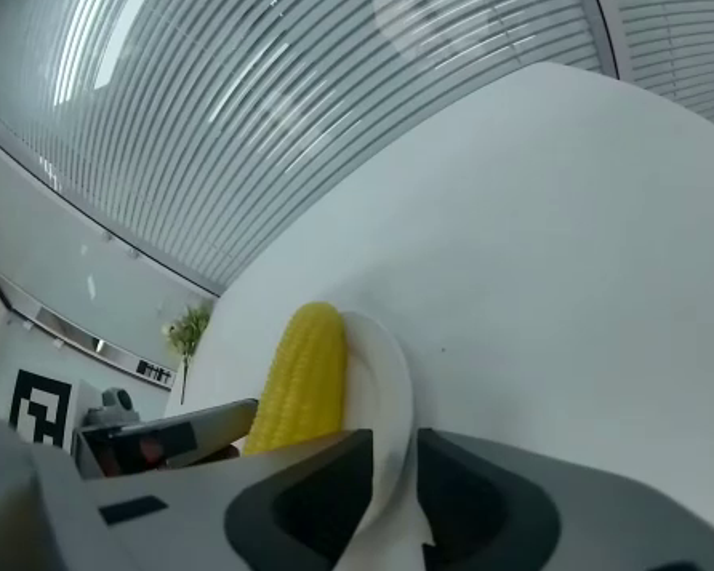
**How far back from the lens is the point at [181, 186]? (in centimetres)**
48.1 centimetres

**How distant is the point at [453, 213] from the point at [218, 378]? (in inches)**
15.7 inches

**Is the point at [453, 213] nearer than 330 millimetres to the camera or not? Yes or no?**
yes

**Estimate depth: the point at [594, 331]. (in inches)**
2.8 inches

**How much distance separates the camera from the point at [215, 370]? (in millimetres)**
383 millimetres

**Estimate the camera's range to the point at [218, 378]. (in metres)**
0.349 metres

